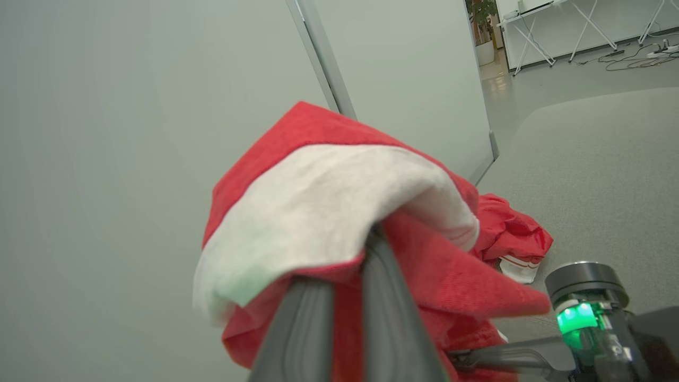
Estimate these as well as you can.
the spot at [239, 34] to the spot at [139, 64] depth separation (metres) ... 0.112
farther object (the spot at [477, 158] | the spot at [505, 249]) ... spot at [477, 158]
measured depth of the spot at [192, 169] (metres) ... 0.473
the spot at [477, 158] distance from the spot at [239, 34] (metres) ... 1.191
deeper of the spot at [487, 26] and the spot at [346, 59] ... spot at [487, 26]
